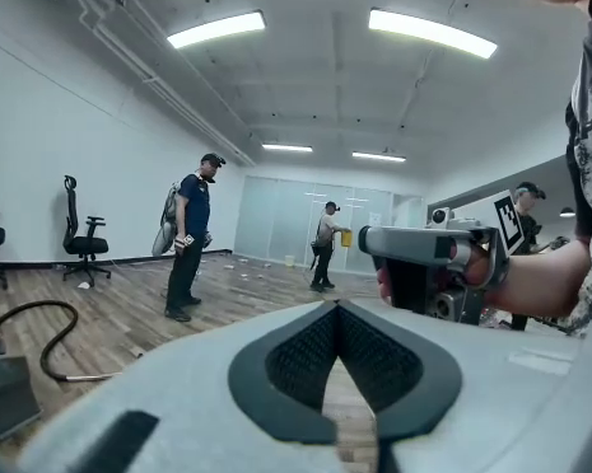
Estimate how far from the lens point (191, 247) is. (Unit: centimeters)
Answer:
~184.4cm
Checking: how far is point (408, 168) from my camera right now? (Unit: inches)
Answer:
~182.2in
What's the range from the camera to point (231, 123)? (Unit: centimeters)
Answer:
~426.6cm
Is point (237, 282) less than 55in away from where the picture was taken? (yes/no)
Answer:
No
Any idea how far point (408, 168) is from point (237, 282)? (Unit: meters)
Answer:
~5.101m
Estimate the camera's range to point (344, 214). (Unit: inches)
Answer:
~200.2in
